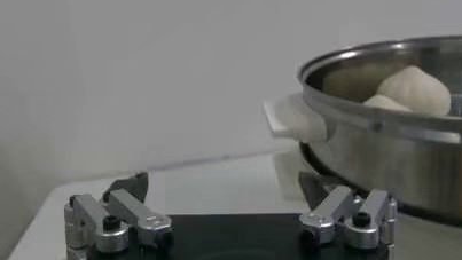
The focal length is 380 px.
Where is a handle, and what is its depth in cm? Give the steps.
Position in the image: (297, 123)
Edges: (269, 127), (318, 114)
Span in the image = sqrt((318 - 269)^2 + (127 - 114)^2) = 51 px
Real span: about 4.2 cm
Depth = focal length * real span / span in the image = 380 * 4.2 / 51 = 31.3 cm
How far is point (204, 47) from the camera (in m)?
0.659
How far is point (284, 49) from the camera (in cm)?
67.1
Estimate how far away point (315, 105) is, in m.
0.315
